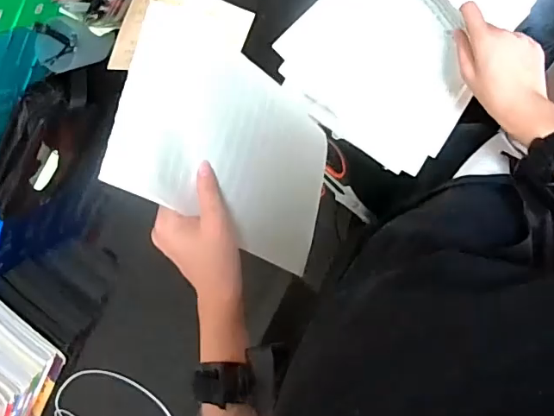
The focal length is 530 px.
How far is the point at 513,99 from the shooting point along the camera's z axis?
44.7 cm

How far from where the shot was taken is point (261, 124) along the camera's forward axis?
0.546 m

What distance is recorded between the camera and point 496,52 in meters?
0.454

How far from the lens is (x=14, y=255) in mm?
1065

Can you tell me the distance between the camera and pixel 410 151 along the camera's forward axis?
2.143ft

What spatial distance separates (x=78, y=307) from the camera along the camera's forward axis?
1174mm

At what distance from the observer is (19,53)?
0.628m

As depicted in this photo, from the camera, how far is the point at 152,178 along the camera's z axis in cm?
42.7

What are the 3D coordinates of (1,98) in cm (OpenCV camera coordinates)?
(-39.0, -15.5, 66.3)

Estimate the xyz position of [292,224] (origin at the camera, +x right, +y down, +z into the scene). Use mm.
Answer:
(17, 18, 578)

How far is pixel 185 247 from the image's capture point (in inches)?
17.93
